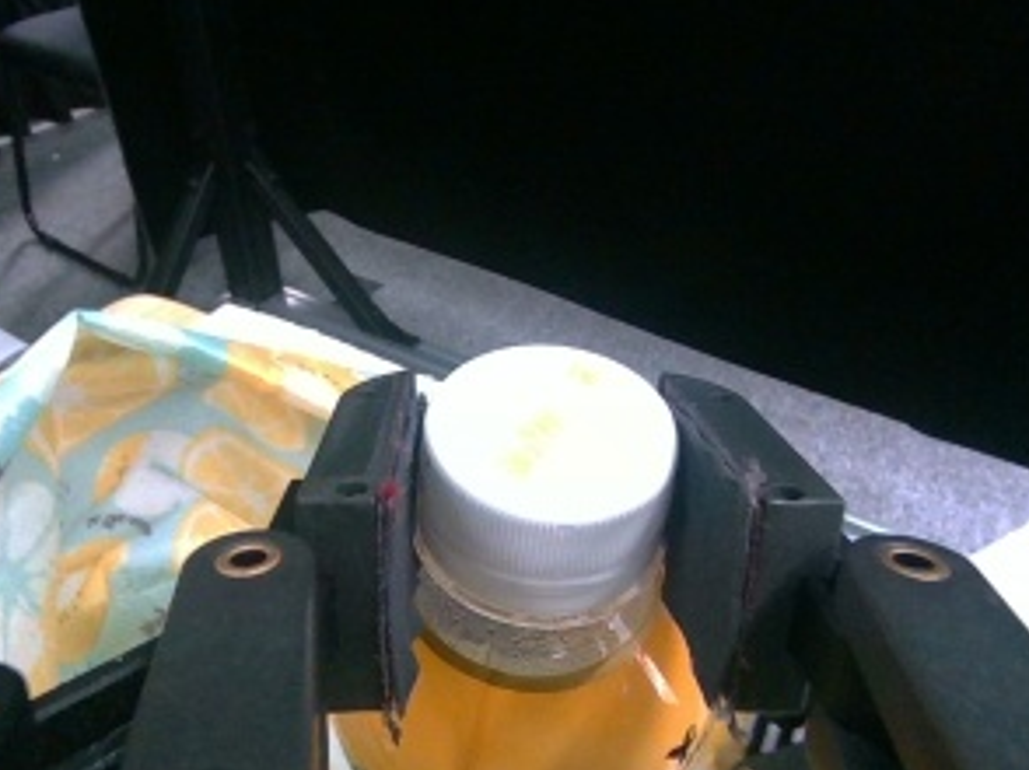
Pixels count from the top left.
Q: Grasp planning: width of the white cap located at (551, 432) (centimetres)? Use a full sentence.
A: For the white cap located at (551, 432), the width is 2.9 cm.
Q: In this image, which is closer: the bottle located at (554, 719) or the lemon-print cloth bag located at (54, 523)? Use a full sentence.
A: The bottle located at (554, 719) and the lemon-print cloth bag located at (54, 523) differ in depth, and the closer of them is the bottle.
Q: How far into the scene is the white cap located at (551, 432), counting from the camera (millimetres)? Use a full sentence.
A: The white cap located at (551, 432) lies at roughly 93 mm from the camera.
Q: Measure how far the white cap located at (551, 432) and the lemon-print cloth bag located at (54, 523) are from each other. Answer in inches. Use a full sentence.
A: As the crow flies, the white cap located at (551, 432) to the lemon-print cloth bag located at (54, 523) is 4.8 in.
